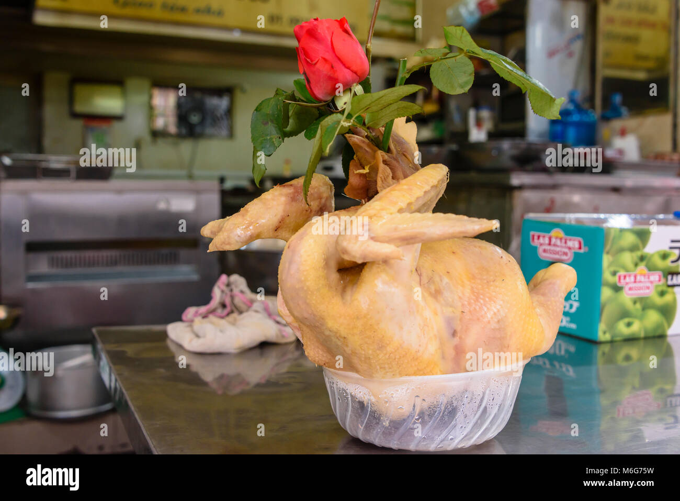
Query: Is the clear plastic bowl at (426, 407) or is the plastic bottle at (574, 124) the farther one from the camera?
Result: the plastic bottle
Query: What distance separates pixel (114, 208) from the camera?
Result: 7.9ft
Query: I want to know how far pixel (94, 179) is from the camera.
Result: 8.0ft
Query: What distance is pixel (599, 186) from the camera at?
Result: 8.4ft
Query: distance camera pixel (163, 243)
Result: 8.3ft
